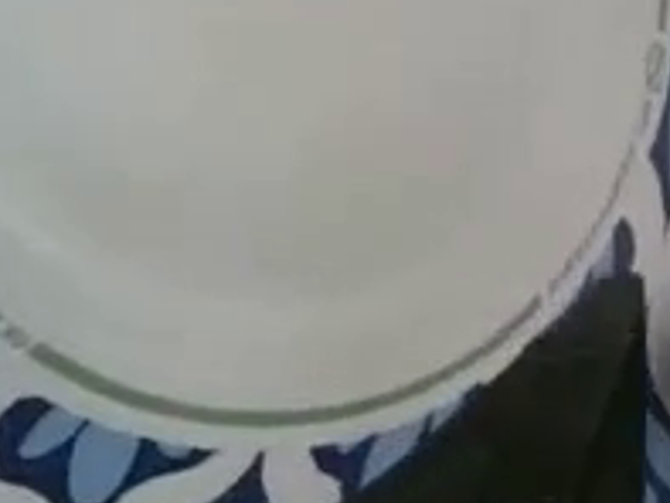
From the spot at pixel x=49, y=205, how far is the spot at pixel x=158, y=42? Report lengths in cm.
3.1 cm

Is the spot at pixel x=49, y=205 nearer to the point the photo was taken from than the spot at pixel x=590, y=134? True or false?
False

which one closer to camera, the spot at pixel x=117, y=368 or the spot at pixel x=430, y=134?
The spot at pixel x=430, y=134

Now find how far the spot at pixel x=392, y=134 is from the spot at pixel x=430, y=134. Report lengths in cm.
0.6 cm

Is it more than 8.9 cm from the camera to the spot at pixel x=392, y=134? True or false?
True

